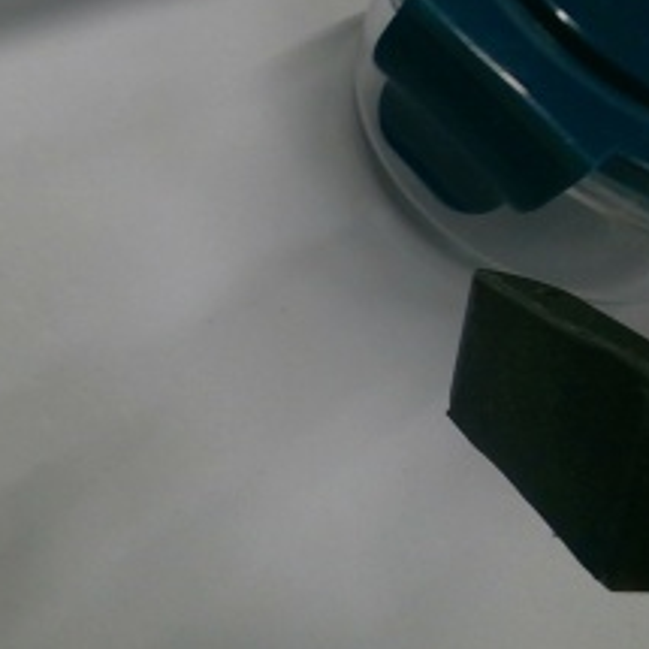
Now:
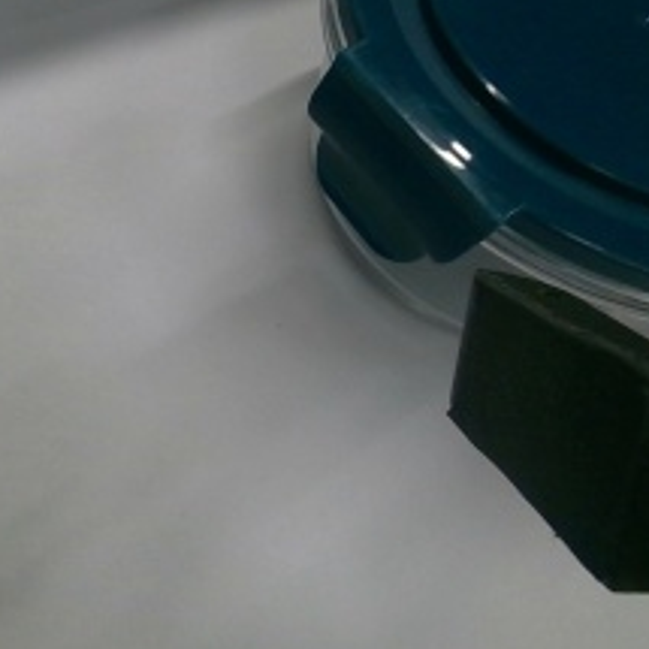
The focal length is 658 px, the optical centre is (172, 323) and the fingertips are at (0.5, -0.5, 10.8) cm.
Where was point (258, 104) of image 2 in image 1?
[300, 51]
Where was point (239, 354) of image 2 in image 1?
[270, 332]
